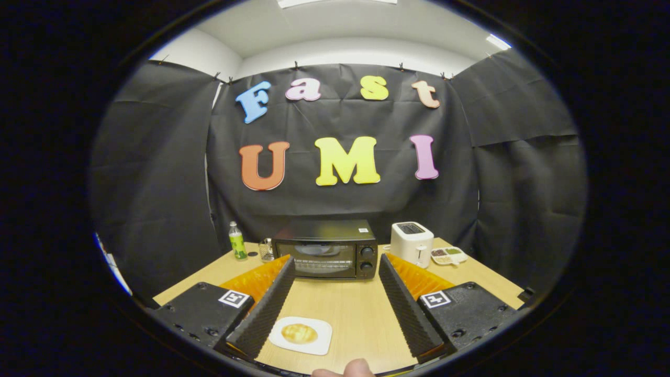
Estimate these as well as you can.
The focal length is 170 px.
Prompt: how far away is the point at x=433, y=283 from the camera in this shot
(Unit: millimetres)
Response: 84

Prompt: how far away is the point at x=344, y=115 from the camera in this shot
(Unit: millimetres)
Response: 923

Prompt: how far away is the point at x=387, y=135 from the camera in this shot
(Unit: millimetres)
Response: 919

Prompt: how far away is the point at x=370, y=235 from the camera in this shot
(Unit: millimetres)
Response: 499

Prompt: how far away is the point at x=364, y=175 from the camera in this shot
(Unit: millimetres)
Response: 906

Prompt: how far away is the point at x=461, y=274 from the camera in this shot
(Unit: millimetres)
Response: 414

